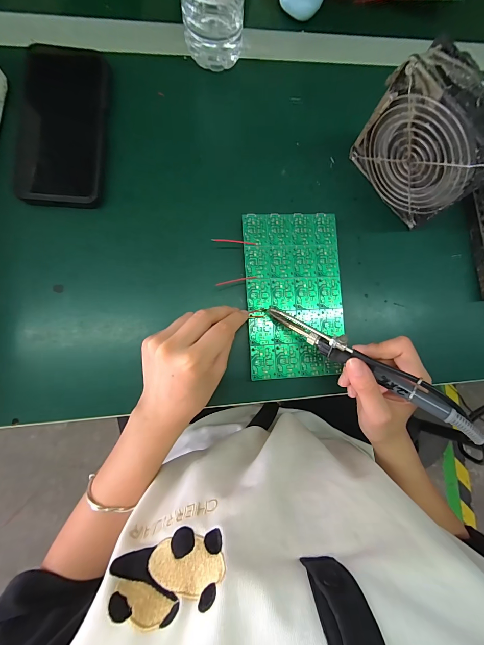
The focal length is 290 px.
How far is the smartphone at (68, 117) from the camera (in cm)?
30.4
